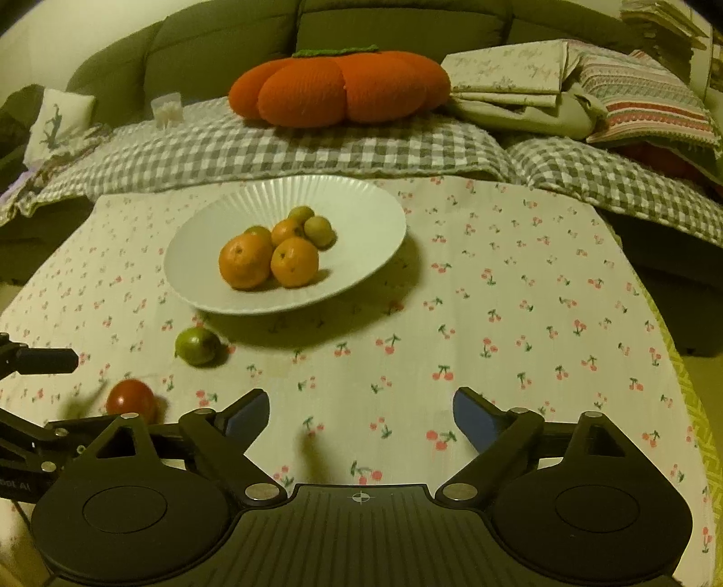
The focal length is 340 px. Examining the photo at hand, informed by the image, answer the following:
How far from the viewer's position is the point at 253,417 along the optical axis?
111 millimetres

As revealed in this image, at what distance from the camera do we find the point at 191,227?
29.0 centimetres

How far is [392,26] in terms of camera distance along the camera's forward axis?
652mm

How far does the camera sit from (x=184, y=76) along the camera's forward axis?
0.773 metres

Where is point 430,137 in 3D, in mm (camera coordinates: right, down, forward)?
(96, -245, 423)

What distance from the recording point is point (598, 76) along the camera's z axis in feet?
1.265

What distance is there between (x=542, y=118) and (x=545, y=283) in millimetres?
374

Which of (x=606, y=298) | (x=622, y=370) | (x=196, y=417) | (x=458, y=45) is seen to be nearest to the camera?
(x=196, y=417)

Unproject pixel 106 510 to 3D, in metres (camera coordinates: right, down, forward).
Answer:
(-0.047, 0.036, 0.040)

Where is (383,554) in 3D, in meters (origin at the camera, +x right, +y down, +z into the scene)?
(0.003, 0.037, 0.042)

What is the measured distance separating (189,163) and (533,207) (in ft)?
1.604

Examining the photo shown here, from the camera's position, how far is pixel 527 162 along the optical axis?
43.3cm

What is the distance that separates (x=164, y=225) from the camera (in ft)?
1.230

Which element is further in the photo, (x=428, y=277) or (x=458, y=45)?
(x=458, y=45)

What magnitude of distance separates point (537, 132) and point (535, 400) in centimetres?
49.8

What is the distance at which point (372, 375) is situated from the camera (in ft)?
0.695

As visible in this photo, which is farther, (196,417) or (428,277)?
(428,277)

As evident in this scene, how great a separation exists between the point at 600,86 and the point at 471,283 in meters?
0.521

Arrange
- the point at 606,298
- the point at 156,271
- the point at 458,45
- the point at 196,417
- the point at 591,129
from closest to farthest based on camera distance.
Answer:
the point at 196,417 → the point at 606,298 → the point at 156,271 → the point at 591,129 → the point at 458,45

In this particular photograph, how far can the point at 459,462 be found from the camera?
169 millimetres

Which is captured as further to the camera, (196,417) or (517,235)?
(517,235)

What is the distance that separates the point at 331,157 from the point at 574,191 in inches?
13.05

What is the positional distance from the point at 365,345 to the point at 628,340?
218mm
